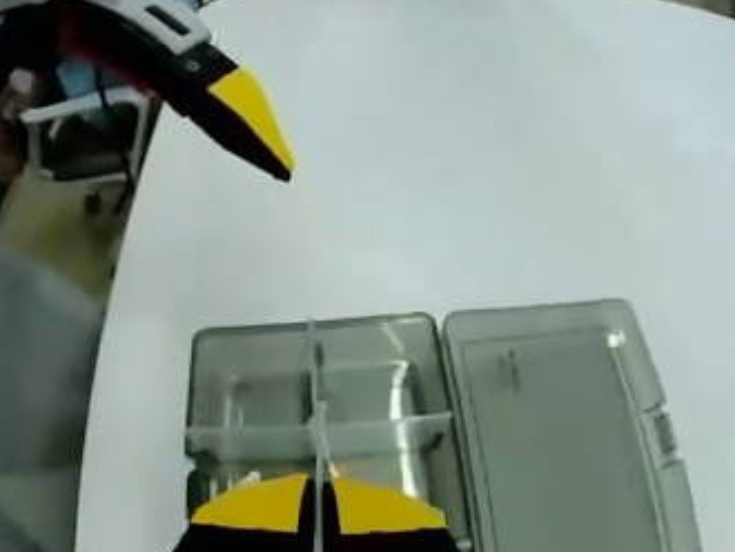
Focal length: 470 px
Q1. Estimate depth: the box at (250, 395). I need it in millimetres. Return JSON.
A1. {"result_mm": 242}

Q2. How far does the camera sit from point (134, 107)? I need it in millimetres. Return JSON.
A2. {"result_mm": 803}

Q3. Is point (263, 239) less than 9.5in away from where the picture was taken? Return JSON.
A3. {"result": false}

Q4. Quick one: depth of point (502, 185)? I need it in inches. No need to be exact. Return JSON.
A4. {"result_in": 13}

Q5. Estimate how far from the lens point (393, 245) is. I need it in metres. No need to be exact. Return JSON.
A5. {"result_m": 0.30}

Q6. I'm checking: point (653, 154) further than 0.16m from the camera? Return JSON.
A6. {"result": true}

